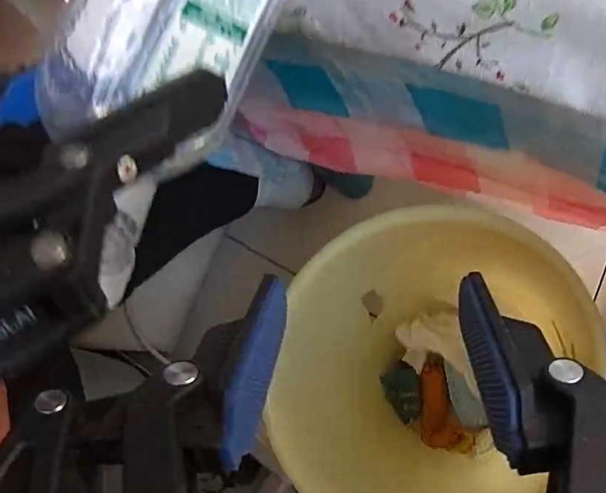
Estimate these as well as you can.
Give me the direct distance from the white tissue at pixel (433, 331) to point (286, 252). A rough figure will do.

25 cm

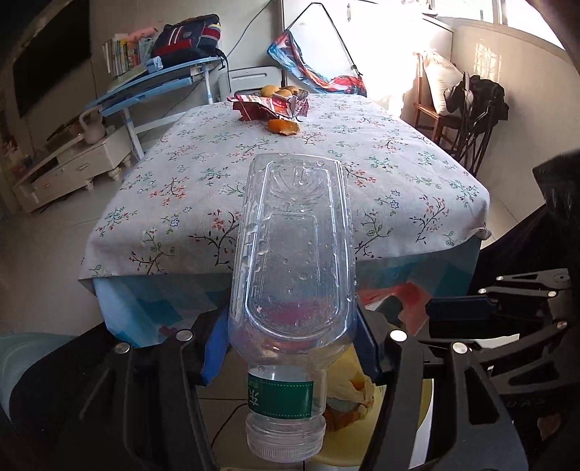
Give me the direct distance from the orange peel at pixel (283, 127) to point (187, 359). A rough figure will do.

33 cm

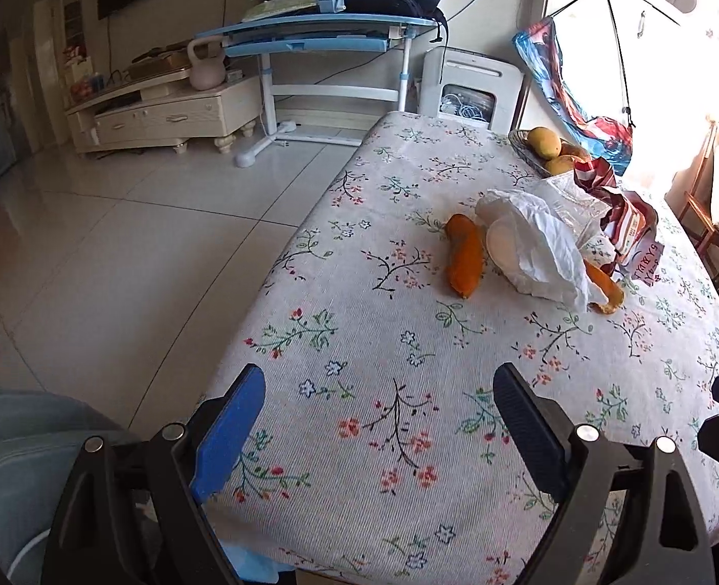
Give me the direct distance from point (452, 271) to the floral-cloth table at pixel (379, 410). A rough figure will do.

10 cm

